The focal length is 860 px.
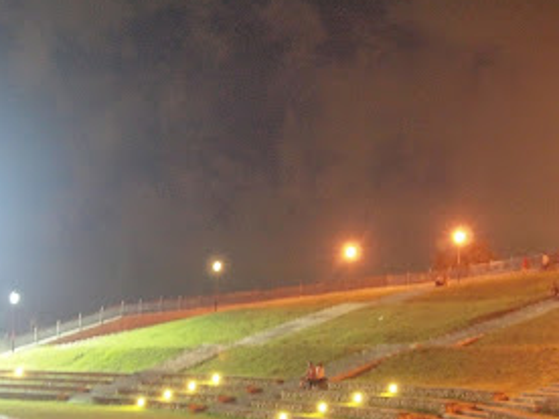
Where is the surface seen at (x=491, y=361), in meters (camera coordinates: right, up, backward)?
(6.51, -4.70, -26.05)

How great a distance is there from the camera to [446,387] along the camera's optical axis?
2296 cm

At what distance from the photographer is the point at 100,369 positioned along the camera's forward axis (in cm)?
3714

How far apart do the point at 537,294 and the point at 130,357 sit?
19.3 meters

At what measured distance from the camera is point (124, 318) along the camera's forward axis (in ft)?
187

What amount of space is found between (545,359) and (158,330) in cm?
2874

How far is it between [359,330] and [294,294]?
23.2 m

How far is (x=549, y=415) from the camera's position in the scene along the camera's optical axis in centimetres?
1727

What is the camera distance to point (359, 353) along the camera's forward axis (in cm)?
3176

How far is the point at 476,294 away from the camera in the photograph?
150 feet

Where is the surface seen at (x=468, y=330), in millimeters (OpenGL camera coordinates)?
(7389, -4776, -33151)

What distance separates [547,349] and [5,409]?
56.3 feet

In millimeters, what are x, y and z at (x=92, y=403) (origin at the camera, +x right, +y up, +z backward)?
(-6718, -6995, -30276)

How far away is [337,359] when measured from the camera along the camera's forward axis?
31290 millimetres

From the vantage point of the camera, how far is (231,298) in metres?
61.6

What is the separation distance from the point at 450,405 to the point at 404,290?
34.8 meters

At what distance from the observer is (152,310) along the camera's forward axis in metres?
58.7
